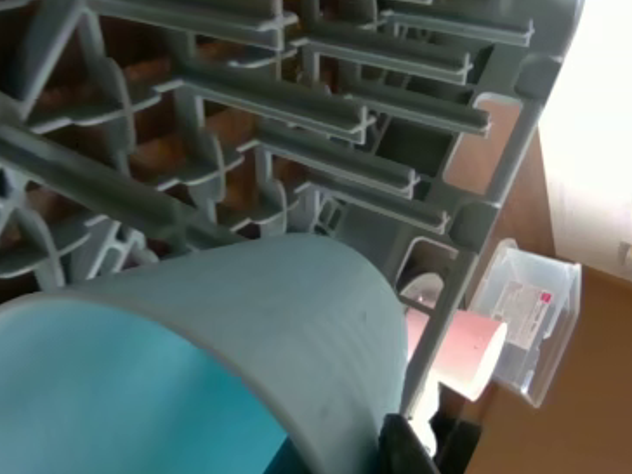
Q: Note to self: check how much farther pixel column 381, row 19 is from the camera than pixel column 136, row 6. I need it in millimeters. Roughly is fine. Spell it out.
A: One hundred thirty-eight millimetres
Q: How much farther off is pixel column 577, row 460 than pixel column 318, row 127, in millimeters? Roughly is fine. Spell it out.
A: Eight hundred eighty-five millimetres
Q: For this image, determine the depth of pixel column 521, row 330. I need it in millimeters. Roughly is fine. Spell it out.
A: Seven hundred nine millimetres
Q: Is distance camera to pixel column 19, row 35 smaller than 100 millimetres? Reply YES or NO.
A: NO
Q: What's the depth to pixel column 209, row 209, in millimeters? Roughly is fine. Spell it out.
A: Two hundred fifty-three millimetres
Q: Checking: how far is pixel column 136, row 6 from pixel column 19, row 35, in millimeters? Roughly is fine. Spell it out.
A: Forty millimetres
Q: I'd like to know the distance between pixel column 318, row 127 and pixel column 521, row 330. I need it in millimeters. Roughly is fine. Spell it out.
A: Six hundred six millimetres
